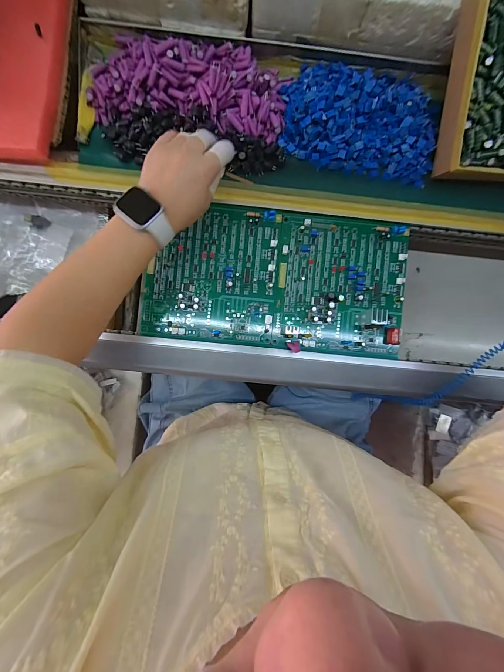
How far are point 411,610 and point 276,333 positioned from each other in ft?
0.960

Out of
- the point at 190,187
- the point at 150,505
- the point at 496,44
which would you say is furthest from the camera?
the point at 496,44

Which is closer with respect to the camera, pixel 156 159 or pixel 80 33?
pixel 156 159

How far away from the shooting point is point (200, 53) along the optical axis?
0.373m

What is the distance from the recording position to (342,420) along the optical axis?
0.529m

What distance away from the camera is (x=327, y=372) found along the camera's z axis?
17.27 inches

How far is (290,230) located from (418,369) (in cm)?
25.4

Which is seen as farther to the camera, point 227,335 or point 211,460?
point 227,335

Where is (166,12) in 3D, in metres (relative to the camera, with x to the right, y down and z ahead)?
(-0.114, -0.433, 0.396)

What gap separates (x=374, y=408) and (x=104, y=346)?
1.541 feet

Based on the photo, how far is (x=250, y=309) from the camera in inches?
16.05

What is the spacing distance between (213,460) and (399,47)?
58.9cm

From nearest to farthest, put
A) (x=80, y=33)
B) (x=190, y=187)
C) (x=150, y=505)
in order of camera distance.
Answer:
(x=150, y=505)
(x=190, y=187)
(x=80, y=33)

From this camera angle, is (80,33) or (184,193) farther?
(80,33)

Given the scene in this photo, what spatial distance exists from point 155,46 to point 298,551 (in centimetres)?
54.9

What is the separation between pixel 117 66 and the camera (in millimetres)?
365

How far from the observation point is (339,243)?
0.410 meters

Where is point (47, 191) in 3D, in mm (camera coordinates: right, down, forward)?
(-283, -200, 407)

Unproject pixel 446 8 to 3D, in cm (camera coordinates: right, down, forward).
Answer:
(23.8, -40.1, 36.4)

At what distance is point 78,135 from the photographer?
0.383 meters

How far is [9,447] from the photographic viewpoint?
0.211m

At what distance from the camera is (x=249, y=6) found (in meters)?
0.389

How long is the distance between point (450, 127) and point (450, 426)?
502mm
